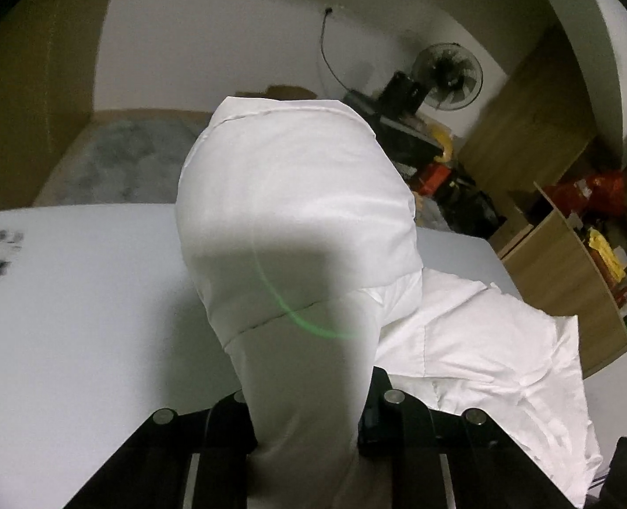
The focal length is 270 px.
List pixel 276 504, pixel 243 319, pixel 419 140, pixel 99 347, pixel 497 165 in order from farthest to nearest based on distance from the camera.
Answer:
1. pixel 497 165
2. pixel 419 140
3. pixel 99 347
4. pixel 243 319
5. pixel 276 504

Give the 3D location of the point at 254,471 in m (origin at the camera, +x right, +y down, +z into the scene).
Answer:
(-0.018, 0.062, 0.058)

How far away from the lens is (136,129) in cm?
102.6

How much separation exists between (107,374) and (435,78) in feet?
5.551

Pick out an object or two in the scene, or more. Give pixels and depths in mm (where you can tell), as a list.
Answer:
- fan (448, 76): 1119 mm
- grey rug (127, 164): 863 mm
- white puffy jacket (294, 191)
- white table (82, 309)

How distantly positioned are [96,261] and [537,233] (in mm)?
1866

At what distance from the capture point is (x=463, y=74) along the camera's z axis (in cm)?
108.8

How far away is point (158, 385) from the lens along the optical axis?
0.203 meters

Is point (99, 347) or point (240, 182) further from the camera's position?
point (99, 347)

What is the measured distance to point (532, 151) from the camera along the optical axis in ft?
4.618

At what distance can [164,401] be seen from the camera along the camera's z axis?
0.195 m

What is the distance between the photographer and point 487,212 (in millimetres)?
1532

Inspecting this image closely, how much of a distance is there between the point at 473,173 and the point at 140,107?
7.864 ft

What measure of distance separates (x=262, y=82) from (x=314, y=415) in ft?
5.096

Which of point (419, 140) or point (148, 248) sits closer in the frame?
point (148, 248)

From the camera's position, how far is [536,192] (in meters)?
1.425

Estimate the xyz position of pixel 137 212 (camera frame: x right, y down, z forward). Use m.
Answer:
(-0.245, -0.062, 0.317)

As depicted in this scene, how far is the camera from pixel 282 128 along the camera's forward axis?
10.5 cm
